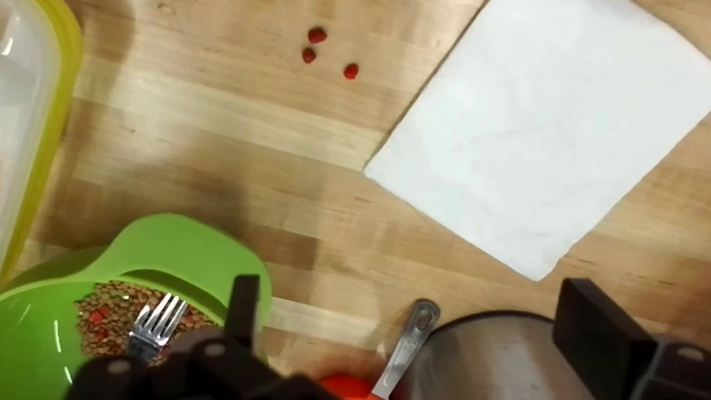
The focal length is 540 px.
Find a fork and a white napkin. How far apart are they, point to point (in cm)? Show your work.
Fork: at (158, 323), depth ≈ 37.2 cm
White napkin: at (552, 119), depth ≈ 31.6 cm
Offset in the image plane ≈ 27.6 cm
Depth offset = 37.2 − 31.6 = 5.6 cm
Total distance = √(offset in the image plane² + depth offset²) = √(27.6² + 5.6²) = 28.2 cm
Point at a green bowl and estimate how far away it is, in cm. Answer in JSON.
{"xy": [6, 363], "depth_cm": 34.5}
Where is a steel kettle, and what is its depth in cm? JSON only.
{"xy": [495, 367], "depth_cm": 34.4}
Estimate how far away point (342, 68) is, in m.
0.308
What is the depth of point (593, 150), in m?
0.324
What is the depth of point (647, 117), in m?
0.314
